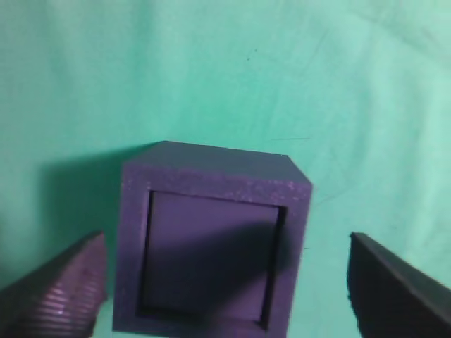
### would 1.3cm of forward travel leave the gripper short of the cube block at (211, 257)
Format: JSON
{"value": true}

